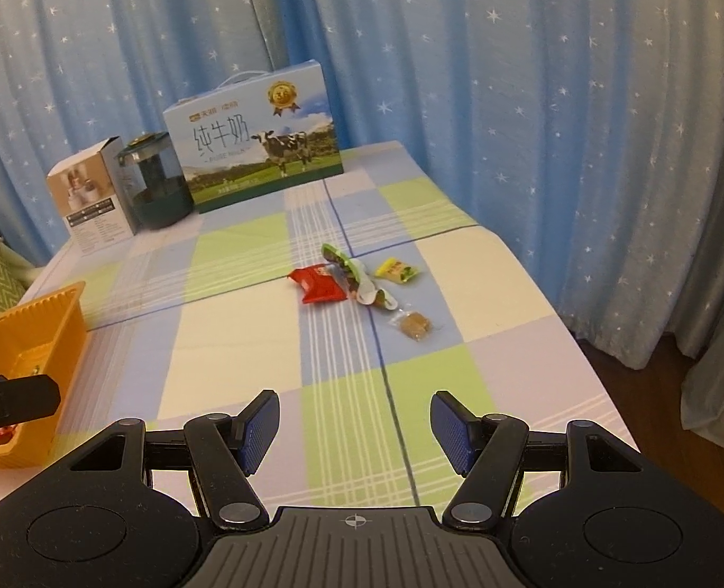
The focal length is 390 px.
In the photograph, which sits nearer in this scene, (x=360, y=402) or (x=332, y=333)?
(x=360, y=402)

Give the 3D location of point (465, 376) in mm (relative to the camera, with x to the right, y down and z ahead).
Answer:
(85, 67, 313)

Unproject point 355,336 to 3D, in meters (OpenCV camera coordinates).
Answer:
(-0.006, 0.040, 0.373)

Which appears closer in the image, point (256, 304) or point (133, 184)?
point (256, 304)

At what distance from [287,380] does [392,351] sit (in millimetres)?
97

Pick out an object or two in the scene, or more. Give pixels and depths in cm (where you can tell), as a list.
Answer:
- brown cube (413, 325): 35.5 cm
- orange tray (60, 309)
- yellow sweet (397, 270): 42.1 cm
- green wrapper (340, 261): 41.8 cm
- milk carton (256, 145): 61.4 cm
- white box (92, 203): 59.3 cm

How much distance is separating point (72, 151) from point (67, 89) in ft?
0.636

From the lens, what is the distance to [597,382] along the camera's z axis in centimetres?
27.7

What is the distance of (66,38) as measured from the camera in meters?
0.654

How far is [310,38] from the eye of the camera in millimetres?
724

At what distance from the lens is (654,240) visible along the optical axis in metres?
0.825

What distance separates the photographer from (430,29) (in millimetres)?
651

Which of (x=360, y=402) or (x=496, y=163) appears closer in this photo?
(x=360, y=402)

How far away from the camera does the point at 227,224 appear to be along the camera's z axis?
0.603m

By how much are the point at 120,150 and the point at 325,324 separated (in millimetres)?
604

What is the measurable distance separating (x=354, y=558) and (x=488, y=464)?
0.118 ft

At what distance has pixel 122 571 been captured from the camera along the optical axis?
0.037 metres

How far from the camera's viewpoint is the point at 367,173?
0.659 meters
